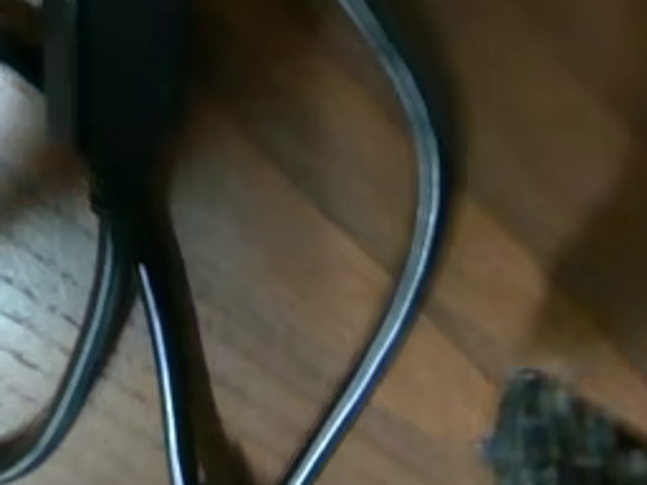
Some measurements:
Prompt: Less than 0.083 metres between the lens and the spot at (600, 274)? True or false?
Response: False

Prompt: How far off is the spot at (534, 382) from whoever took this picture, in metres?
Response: I'd estimate 0.110 metres.

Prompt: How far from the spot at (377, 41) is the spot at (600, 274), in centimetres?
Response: It's about 4.1 centimetres.

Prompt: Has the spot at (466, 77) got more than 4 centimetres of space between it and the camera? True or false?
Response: True

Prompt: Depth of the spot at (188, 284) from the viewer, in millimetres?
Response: Looks like 109 millimetres.

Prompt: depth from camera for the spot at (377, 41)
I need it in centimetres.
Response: It's 9.2 centimetres away.

